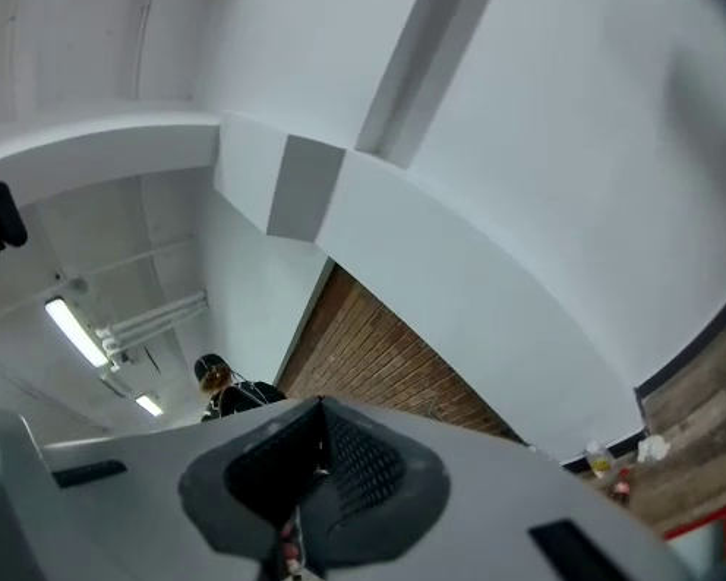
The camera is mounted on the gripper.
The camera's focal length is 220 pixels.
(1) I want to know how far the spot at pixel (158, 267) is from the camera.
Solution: I'd say 67.9 inches.
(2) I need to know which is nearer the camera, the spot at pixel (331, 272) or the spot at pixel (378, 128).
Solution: Pretty sure it's the spot at pixel (378, 128).
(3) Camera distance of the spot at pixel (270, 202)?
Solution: Approximately 29.5 inches.
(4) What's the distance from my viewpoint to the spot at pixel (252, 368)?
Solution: It's about 81.1 inches away.
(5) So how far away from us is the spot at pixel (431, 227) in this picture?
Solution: Approximately 25.8 inches.
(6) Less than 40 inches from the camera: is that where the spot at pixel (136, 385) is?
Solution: nope
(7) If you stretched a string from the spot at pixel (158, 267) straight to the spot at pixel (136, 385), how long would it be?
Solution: I get 91.7 inches.
